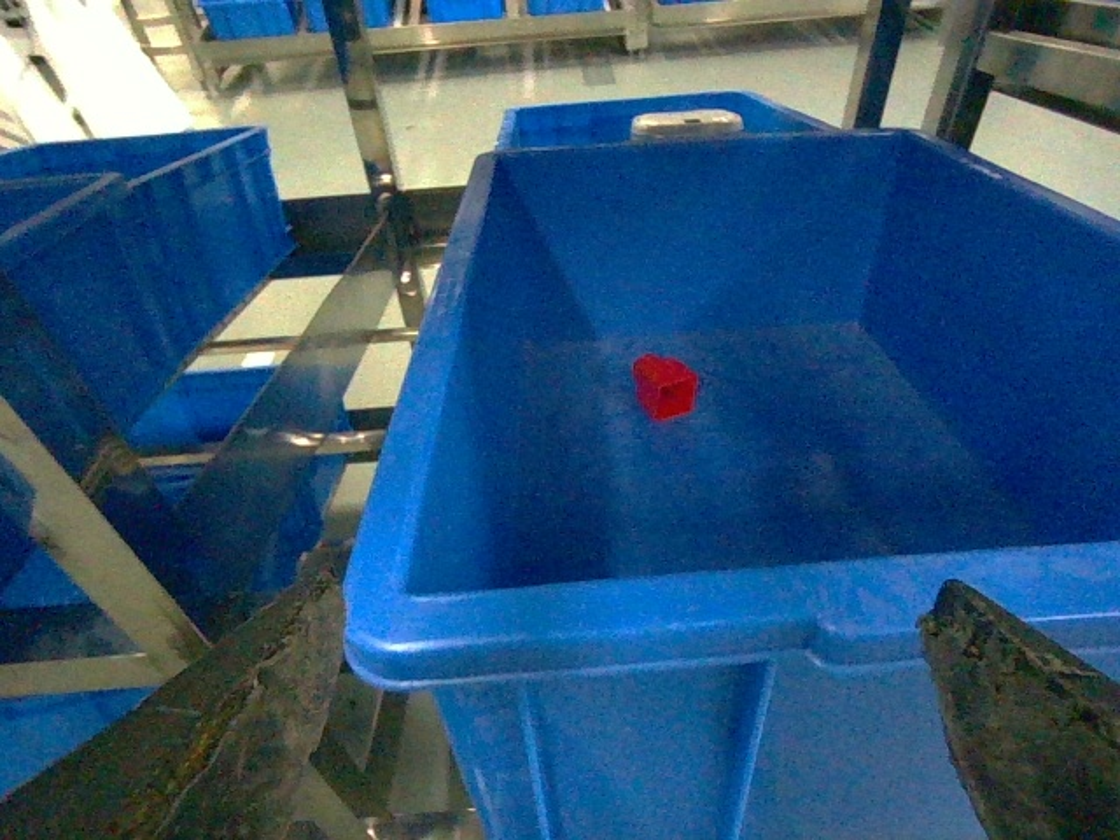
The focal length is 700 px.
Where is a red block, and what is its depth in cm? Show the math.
Pixel: (667, 384)
Endpoints: (665, 357), (665, 419)
Apparent span = 419 - 357 = 62 px
True span ~ 4.8 cm
Depth = focal length * true span / apparent span = 700 * 4.8 / 62 = 54.2 cm
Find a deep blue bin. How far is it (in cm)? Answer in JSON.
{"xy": [655, 620], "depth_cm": 15.6}
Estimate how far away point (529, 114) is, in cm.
88.3
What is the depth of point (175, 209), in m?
0.657
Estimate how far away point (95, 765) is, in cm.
6.3
